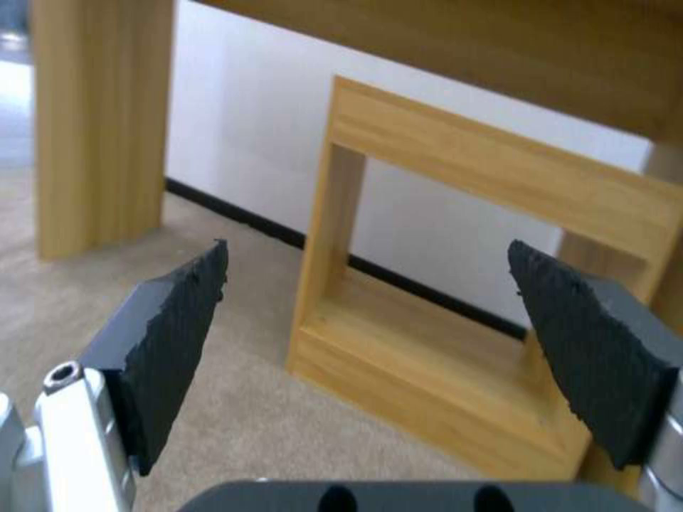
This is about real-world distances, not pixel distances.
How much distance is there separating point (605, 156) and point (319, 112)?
91.9 cm

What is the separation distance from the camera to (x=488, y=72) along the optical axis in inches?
33.25

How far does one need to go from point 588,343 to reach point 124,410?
0.360ft

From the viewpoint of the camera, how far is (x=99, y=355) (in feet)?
0.242

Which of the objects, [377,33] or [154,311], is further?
[377,33]

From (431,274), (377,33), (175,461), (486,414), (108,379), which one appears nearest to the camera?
(108,379)

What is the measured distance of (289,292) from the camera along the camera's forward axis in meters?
1.062

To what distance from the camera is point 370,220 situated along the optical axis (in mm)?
1269

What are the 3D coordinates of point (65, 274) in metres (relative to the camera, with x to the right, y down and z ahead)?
(-0.677, 0.035, 0.835)

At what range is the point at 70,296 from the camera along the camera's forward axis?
774 mm

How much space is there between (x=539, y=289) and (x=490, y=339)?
3.030ft

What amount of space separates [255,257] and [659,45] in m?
1.133

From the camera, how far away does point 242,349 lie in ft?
2.599

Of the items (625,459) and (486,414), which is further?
(486,414)

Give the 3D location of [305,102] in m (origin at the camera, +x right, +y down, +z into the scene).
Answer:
(-0.139, -0.418, 1.262)

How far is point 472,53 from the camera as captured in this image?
0.845 meters

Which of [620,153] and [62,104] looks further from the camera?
[620,153]

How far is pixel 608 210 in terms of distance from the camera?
554 millimetres

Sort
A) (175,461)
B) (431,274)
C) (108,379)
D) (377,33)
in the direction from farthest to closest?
1. (431,274)
2. (377,33)
3. (175,461)
4. (108,379)

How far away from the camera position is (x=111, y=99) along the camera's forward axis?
35.57 inches

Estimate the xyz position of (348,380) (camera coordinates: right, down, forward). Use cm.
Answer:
(0.9, 19.9, 73.0)

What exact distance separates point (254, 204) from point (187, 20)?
57.1 centimetres

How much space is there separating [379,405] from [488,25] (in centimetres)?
70.4
